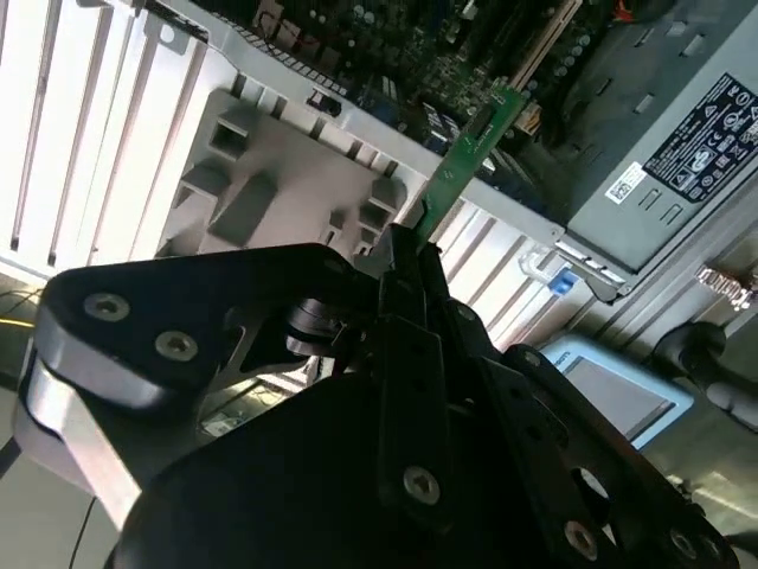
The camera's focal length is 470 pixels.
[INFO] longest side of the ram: 5.6 centimetres
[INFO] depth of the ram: 16.3 centimetres
